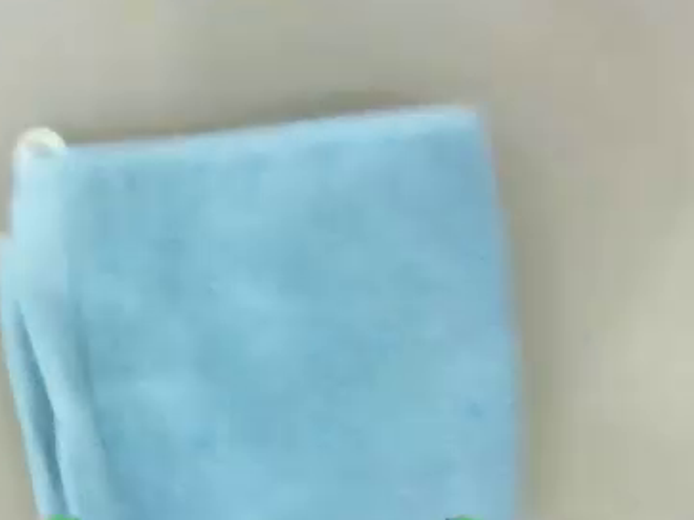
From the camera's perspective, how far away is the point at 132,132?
0.242 meters

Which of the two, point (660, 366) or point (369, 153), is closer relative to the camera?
point (369, 153)

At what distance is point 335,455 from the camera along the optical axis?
256 millimetres

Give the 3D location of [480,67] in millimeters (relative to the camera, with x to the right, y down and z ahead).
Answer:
(51, -72, 251)

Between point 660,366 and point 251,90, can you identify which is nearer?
point 251,90

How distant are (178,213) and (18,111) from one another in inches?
2.96

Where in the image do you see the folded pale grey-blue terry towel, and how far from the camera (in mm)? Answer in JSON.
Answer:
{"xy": [266, 360], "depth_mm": 250}

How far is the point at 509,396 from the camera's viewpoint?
0.257 metres

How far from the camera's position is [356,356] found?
0.822ft

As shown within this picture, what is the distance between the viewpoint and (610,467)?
269 mm

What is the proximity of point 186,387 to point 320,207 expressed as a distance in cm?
8.3

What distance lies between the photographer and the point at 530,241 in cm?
25.8

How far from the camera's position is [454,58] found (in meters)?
0.250

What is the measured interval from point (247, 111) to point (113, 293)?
0.082 m

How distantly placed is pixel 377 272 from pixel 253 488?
0.313 ft

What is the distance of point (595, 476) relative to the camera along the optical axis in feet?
0.880

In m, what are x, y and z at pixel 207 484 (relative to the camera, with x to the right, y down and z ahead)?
(-0.053, 0.086, 0.253)
